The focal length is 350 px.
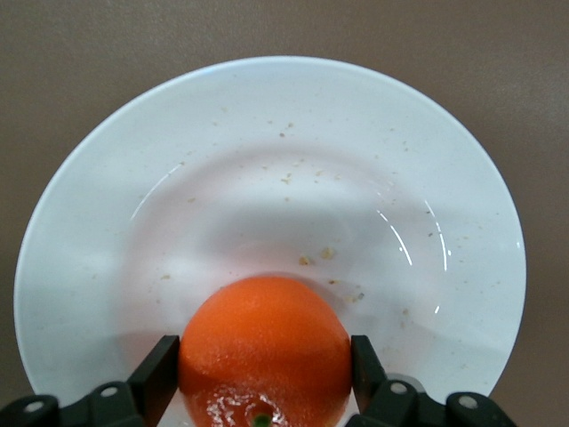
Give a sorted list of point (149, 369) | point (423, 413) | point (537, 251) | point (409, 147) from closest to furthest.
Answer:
point (423, 413) → point (149, 369) → point (409, 147) → point (537, 251)

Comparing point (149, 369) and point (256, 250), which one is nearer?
point (149, 369)

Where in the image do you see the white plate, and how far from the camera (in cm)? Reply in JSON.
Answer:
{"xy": [268, 152], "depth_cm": 15.6}

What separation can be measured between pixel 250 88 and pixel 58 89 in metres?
0.091

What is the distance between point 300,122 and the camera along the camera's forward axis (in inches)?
5.64

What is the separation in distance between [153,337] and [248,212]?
0.274 ft

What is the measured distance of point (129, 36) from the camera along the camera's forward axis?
0.492ft

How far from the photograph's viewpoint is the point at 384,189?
0.162m

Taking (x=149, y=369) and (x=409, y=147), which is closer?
(x=149, y=369)

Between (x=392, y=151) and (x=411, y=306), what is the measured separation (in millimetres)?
84

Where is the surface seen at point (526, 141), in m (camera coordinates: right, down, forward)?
(0.129, -0.041, 0.185)

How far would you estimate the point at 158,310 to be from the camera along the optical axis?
0.577 feet

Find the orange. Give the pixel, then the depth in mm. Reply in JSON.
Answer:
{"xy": [262, 342], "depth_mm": 130}

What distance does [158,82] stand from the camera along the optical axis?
6.13 inches

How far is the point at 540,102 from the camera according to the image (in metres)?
0.180

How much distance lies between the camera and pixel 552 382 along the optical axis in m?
0.231

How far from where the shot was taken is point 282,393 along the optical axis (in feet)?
0.409

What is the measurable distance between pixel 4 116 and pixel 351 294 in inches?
7.25

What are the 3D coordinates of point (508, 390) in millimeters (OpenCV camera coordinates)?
(148, 116, 228)
